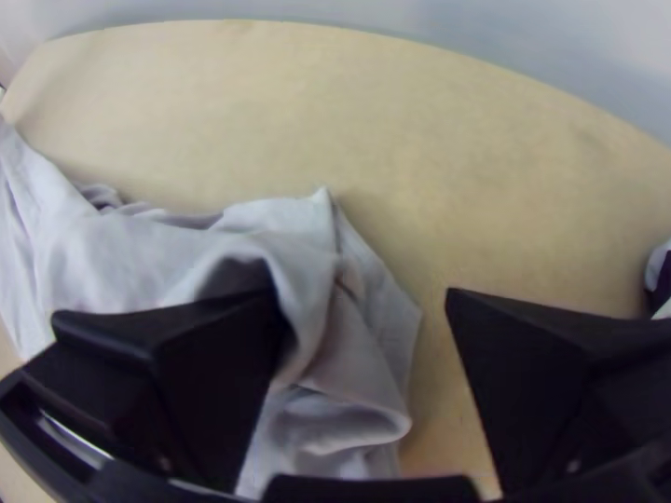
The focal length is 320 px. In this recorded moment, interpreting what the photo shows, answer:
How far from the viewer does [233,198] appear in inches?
6.96

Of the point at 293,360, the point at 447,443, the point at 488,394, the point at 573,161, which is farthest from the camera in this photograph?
the point at 573,161

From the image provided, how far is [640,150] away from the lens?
0.517 feet

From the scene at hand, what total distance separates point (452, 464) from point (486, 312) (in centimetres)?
11.2

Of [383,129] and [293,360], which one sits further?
[383,129]

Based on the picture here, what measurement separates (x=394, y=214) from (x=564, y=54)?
216 mm

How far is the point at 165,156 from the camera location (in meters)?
0.191

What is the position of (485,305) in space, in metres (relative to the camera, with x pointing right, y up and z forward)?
(0.038, -0.015, 0.075)

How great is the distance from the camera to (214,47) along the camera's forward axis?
8.51 inches

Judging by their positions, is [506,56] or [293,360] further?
[506,56]

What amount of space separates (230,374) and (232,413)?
0.035ft

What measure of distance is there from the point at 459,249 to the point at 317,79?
0.472ft

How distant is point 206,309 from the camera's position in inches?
2.67

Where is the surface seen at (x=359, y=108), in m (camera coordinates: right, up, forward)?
(0.013, 0.088, 0.184)

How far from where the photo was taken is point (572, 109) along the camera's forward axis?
0.172 metres

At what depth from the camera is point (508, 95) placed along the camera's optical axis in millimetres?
179

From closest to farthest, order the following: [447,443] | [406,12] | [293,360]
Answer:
[293,360], [447,443], [406,12]

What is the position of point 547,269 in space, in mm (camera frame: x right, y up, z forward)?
(116, -13, 149)

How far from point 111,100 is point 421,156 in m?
0.276

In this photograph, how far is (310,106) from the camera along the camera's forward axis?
18.8 cm

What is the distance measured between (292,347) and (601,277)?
17.6 cm

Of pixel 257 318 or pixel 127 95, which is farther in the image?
pixel 127 95

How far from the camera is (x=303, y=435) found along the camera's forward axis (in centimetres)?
11.4
